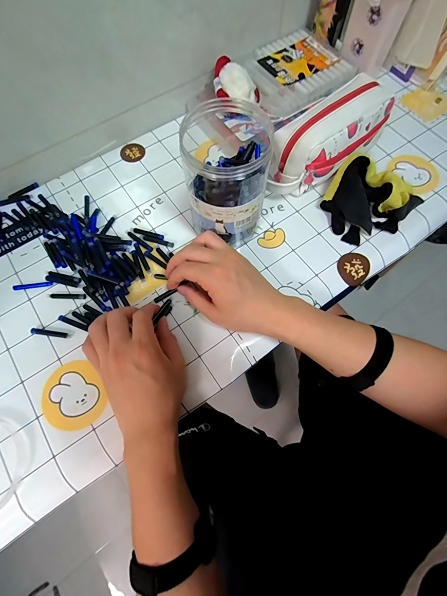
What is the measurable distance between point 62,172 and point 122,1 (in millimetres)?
239

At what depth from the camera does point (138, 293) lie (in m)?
0.39

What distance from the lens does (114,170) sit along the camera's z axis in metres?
0.47

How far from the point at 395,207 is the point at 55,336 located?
49.4cm

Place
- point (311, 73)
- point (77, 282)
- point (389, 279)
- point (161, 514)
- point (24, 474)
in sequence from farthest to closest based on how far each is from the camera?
point (389, 279), point (311, 73), point (77, 282), point (24, 474), point (161, 514)

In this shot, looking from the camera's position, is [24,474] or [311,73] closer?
[24,474]

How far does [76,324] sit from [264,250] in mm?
272

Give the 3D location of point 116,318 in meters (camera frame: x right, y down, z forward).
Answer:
(-0.120, 0.023, 0.326)

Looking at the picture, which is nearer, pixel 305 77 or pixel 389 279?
pixel 305 77

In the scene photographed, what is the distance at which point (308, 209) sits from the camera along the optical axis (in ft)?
1.46

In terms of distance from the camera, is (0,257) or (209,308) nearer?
(209,308)

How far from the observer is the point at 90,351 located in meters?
0.32

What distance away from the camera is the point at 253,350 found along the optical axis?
37.0 cm

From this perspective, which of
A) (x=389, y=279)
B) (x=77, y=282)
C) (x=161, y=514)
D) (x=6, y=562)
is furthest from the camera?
(x=389, y=279)

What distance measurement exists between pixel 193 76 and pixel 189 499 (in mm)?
605

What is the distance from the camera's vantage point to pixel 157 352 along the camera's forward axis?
0.31 meters

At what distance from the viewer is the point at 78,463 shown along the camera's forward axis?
321 mm

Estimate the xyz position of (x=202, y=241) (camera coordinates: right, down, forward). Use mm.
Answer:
(-27, -71, 366)

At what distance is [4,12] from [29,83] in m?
0.07

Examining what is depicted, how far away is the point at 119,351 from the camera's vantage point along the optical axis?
301 millimetres

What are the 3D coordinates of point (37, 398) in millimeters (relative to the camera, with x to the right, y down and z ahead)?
(-221, 119, 345)

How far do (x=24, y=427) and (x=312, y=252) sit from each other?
1.386ft

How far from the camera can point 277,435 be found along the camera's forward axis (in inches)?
39.37
